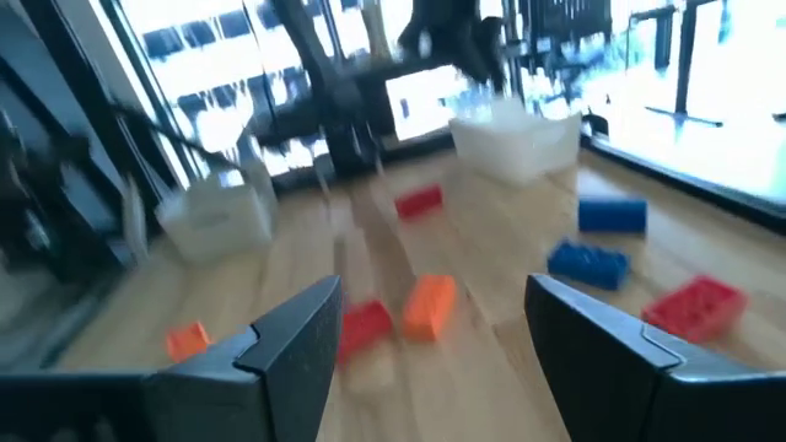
Query: From where this photo was taken, how far away is the orange block at 432,296?
Result: 359 millimeters
Query: how far till the fingertips are even with the blue block at 591,264
Result: 217 millimeters
Query: For alignment with the blue block at 591,264, is a rightward move of the end effector required?
Result: yes
Query: you need to point at the orange block at 432,296 - up or down in your camera picture?
Result: down
